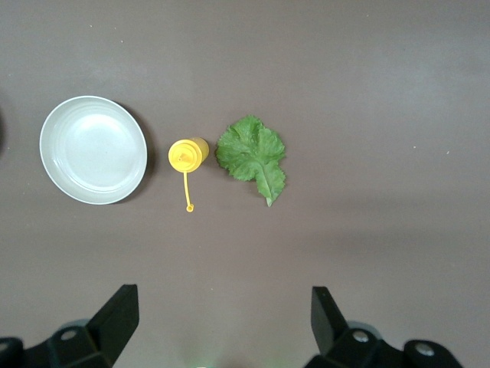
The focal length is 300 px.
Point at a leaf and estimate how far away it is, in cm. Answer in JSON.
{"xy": [250, 149], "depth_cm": 54.6}
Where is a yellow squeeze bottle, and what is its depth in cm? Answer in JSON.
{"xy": [187, 153], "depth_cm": 41.0}
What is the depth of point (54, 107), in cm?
54.9
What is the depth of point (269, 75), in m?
0.533
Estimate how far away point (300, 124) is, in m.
0.549
